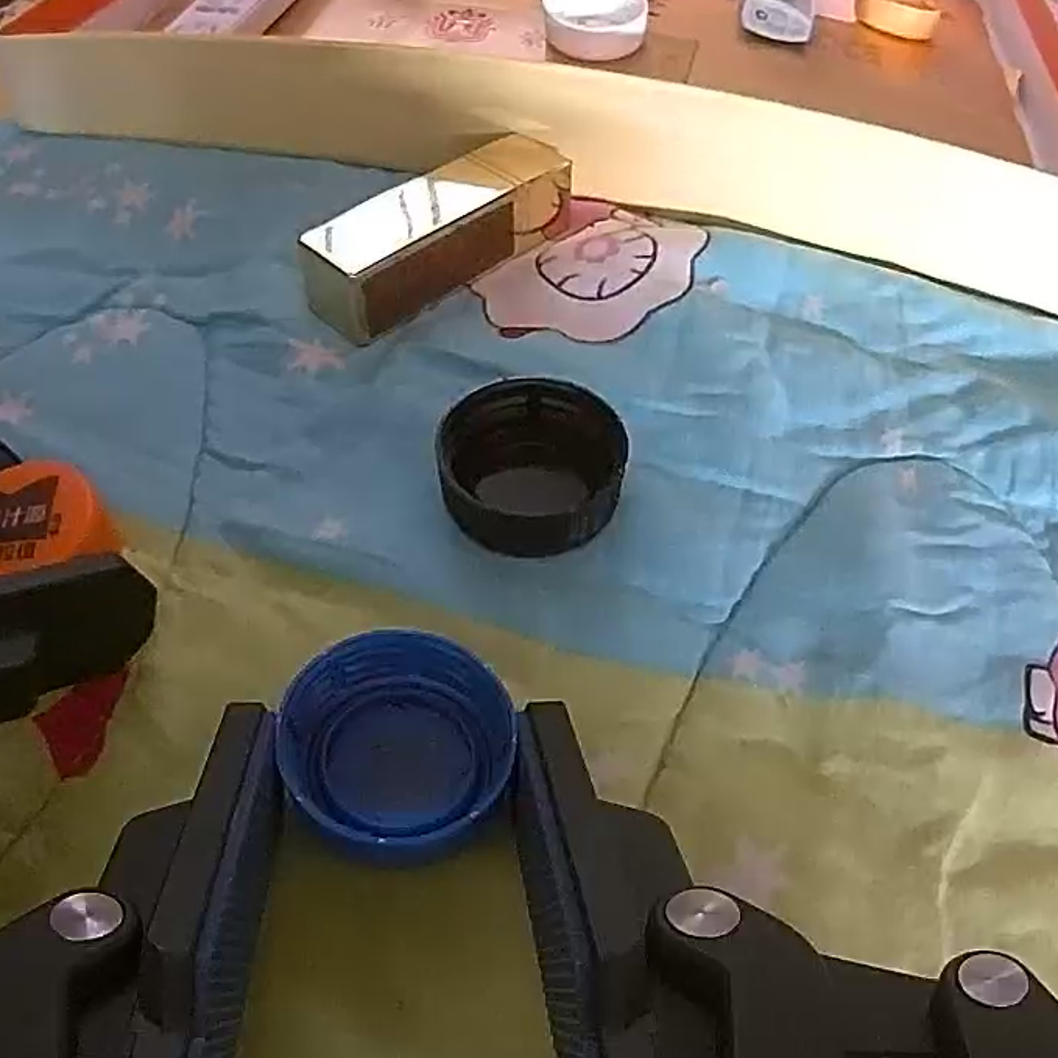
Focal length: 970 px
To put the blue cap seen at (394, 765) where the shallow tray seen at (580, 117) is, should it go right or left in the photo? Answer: right
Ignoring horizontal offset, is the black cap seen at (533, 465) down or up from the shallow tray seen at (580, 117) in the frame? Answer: down
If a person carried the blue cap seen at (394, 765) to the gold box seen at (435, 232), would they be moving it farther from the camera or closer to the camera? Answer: farther
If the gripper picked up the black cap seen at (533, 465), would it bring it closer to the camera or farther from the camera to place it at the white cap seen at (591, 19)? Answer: farther
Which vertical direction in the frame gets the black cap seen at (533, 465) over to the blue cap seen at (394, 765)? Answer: down
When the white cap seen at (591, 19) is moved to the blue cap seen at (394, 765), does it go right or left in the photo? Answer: left
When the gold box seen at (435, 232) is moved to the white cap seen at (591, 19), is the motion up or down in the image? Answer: up
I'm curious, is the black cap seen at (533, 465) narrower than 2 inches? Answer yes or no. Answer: yes
